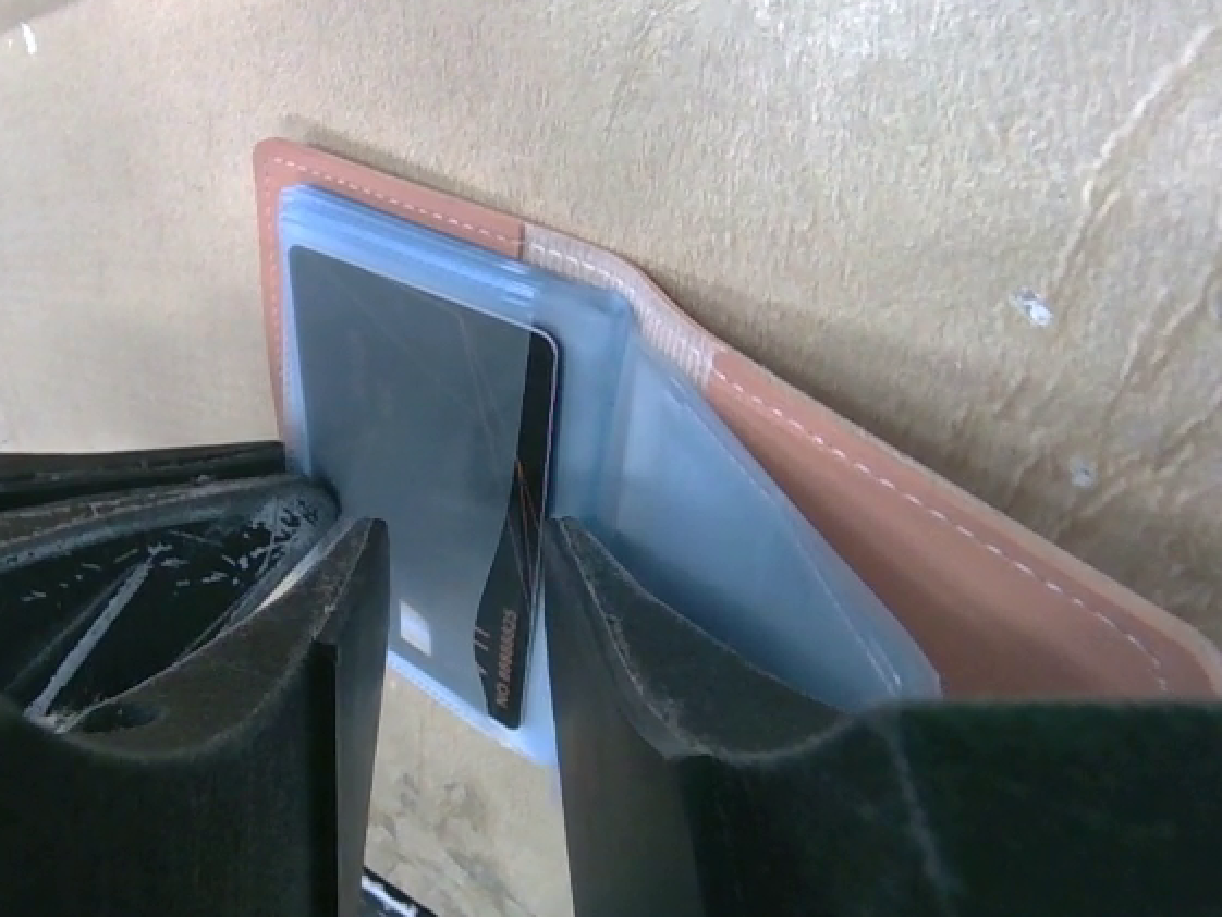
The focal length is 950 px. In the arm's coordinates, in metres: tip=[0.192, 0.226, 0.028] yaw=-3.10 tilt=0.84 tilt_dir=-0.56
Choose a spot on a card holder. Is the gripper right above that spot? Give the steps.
Card holder: pixel (414, 314)
Going straight down, the gripper lands at: (505, 513)
Gap right in the picture ≈ -0.020 m
Gap up in the picture ≈ 0.030 m
Picture right, in the arm's axes = (cos(yaw), sin(yaw)) = (cos(-3.10), sin(-3.10)) = (-0.999, -0.042)
Picture up, in the arm's axes = (-sin(yaw), cos(yaw)) = (0.042, -0.999)
Move = gap right × picture right + gap up × picture up = -0.020 × (-0.999, -0.042) + 0.030 × (0.042, -0.999) = (0.021, -0.029) m
New position = tip + move = (0.192, 0.226) + (0.021, -0.029) = (0.213, 0.197) m
Distance to move = √(0.021² + (-0.029)²) = 0.036 m
Lined up (within 0.02 m)? 0.036 ≥ 0.02, so no
